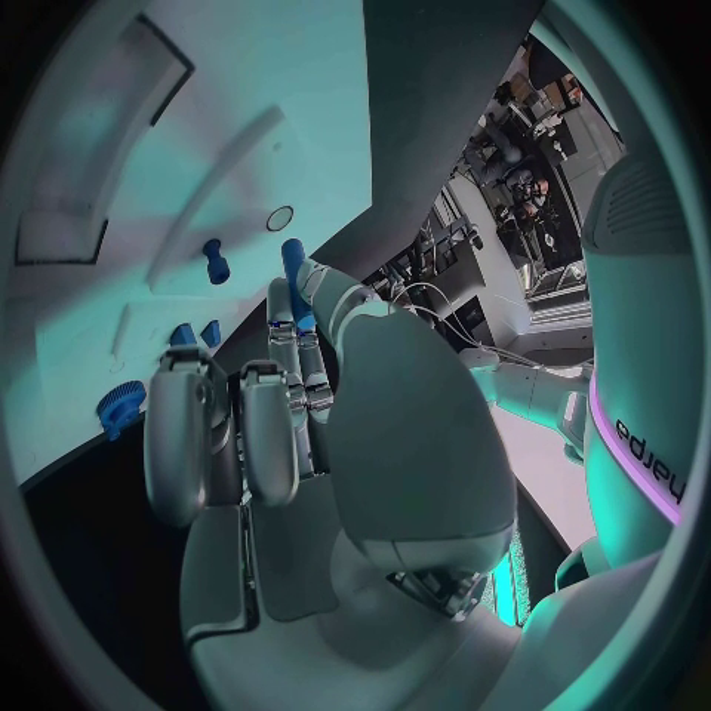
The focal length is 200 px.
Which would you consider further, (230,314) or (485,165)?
(485,165)

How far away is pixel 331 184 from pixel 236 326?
0.195 metres

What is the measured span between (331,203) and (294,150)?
0.078m

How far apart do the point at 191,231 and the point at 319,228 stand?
0.131 meters

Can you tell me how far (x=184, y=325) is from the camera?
0.461 ft

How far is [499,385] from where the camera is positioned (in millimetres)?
368

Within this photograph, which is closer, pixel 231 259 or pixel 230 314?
pixel 231 259

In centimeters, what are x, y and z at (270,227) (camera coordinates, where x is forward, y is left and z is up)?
(13.1, 6.0, 7.6)

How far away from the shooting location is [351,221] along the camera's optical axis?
0.228 meters

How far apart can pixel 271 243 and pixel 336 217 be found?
0.078m

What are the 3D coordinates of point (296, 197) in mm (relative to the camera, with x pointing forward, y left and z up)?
(126, 39, 92)

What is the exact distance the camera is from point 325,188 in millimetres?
139

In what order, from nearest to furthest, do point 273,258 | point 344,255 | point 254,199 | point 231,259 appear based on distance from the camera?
point 254,199 < point 231,259 < point 273,258 < point 344,255

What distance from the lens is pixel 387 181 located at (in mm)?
190

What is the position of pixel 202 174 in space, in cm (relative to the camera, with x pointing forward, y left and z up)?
(6.3, 6.9, 6.8)

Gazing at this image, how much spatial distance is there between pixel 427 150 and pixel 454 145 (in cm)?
5.5

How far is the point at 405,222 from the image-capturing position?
1.210ft

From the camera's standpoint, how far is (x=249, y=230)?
0.385ft

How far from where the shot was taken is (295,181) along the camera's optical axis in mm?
111

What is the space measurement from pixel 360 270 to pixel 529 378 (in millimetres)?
440

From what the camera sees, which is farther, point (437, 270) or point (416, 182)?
point (437, 270)

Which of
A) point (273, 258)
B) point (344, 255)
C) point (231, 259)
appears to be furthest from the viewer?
point (344, 255)

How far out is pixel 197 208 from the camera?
0.243 ft
